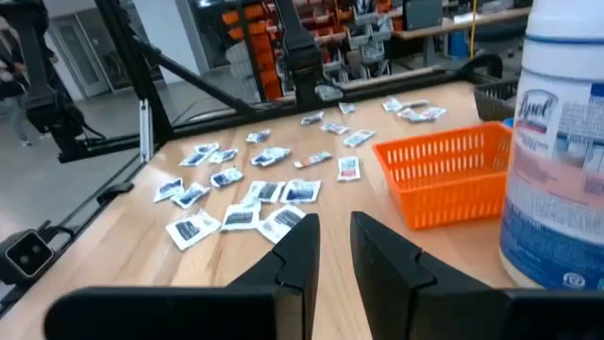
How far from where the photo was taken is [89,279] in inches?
13.64

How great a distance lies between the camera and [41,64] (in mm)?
696

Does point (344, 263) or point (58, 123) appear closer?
point (344, 263)

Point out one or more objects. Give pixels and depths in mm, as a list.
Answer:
- orange basket (451, 172): 377 mm

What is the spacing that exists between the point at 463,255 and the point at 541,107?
0.149 meters

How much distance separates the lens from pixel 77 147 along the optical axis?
0.764 m

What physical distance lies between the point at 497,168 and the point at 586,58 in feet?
0.785

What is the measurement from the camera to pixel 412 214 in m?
0.294

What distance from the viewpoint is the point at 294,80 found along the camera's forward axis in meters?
0.705

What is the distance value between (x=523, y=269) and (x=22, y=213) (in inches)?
130.41

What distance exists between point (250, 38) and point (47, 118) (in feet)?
7.789

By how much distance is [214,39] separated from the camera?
194.59 inches

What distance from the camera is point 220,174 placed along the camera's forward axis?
0.513 m

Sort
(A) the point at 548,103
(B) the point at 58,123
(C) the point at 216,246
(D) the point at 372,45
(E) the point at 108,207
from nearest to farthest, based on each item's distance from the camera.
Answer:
(A) the point at 548,103
(C) the point at 216,246
(E) the point at 108,207
(B) the point at 58,123
(D) the point at 372,45

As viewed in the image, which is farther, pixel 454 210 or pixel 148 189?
pixel 148 189

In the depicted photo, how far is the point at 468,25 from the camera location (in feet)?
6.869

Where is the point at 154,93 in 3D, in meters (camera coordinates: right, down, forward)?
(-0.340, -0.182, 0.705)

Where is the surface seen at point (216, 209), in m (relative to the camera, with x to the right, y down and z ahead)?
(-0.117, 0.052, 0.424)
